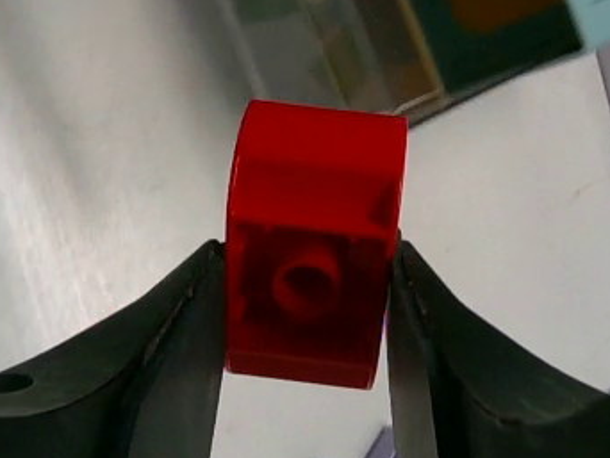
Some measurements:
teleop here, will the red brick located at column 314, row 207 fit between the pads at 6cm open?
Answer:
Yes
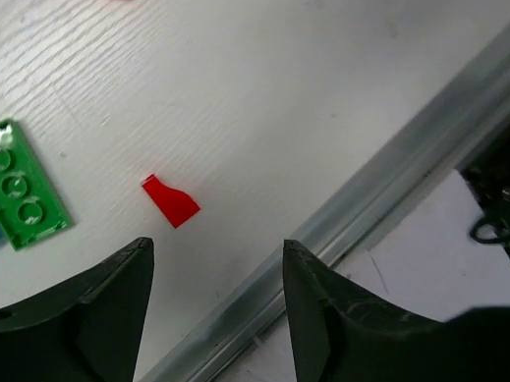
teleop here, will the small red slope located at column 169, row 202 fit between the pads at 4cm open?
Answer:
Yes
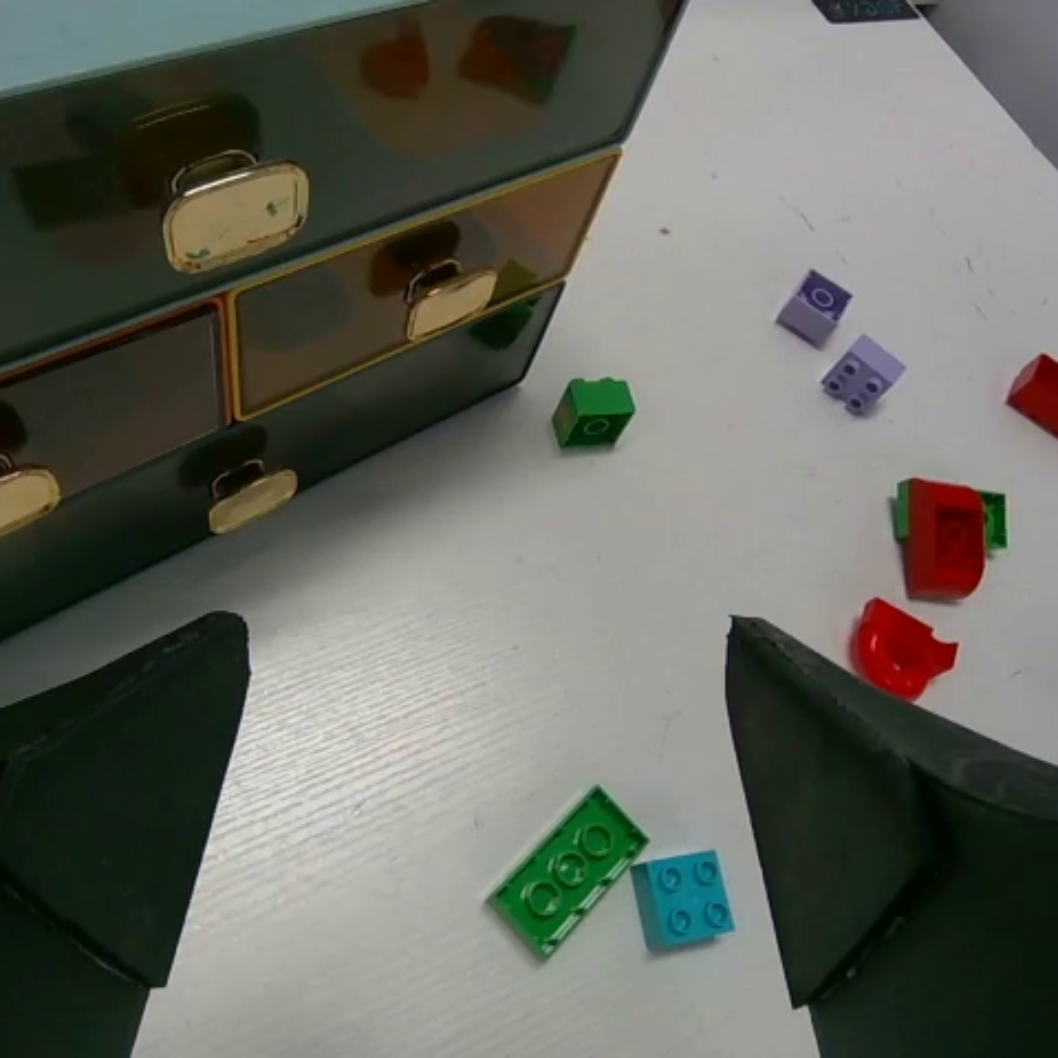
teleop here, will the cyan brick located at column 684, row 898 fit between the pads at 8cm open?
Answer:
Yes
